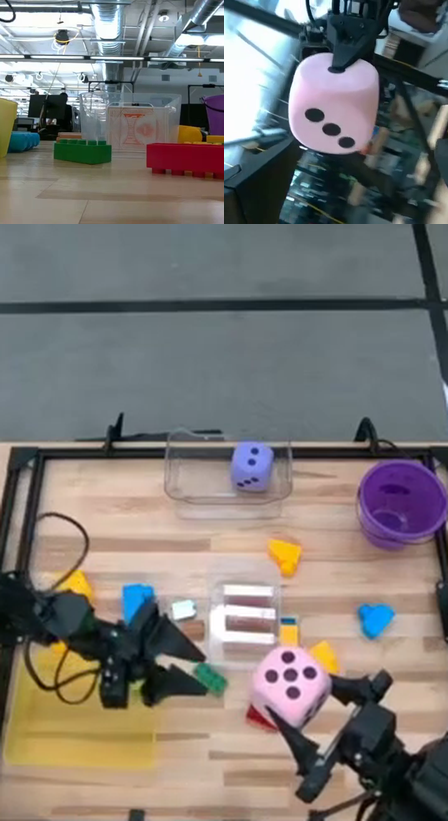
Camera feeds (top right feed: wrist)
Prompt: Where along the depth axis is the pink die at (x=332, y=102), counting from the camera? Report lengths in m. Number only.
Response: 0.170

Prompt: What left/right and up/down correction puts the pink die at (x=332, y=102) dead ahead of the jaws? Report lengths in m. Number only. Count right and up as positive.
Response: (-0.025, 0.006)

